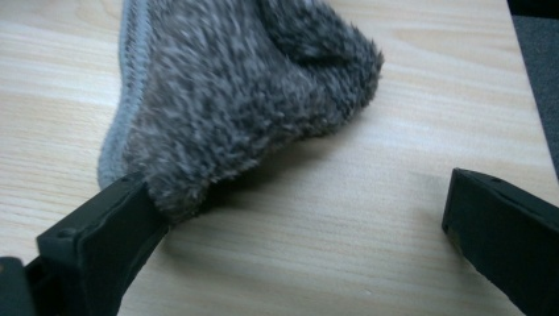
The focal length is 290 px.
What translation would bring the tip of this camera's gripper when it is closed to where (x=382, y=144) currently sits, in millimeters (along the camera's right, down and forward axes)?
(33, -12, 2)

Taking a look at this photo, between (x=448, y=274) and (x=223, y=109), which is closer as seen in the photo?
(x=223, y=109)

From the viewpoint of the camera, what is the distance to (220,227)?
101 millimetres

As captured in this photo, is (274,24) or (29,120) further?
(29,120)

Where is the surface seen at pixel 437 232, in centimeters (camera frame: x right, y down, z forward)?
(5.5, 2.6, 10.0)

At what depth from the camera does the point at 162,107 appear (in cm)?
6.7

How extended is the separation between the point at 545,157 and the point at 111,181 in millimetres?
157

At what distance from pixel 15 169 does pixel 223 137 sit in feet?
0.330

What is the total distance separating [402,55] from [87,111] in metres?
0.144

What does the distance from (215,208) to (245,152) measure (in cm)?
4.2

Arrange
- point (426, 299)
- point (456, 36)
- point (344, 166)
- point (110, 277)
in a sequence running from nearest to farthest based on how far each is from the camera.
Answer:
point (110, 277)
point (426, 299)
point (344, 166)
point (456, 36)

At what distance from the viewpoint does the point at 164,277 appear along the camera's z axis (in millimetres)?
94

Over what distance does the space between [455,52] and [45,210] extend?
0.609 ft

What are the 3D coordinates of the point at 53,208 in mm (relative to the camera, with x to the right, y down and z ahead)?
(-83, 19, 104)

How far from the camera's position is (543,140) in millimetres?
115

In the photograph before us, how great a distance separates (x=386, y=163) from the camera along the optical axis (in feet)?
0.364

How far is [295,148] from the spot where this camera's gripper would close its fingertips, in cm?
1.1

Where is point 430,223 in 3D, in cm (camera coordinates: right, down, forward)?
(5.4, 2.3, 10.1)

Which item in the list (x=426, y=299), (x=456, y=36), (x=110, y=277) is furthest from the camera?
(x=456, y=36)

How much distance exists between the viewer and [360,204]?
0.104 meters

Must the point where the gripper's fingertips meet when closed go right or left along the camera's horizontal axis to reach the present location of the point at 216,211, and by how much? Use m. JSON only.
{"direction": "left", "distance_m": 0.031}

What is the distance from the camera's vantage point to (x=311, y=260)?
0.096 metres

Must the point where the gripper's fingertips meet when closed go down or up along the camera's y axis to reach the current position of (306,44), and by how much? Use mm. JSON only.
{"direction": "up", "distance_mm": 37}

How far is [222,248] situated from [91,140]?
7.1 centimetres

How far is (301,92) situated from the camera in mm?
73

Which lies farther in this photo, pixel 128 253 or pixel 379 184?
pixel 379 184

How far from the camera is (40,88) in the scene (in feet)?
0.420
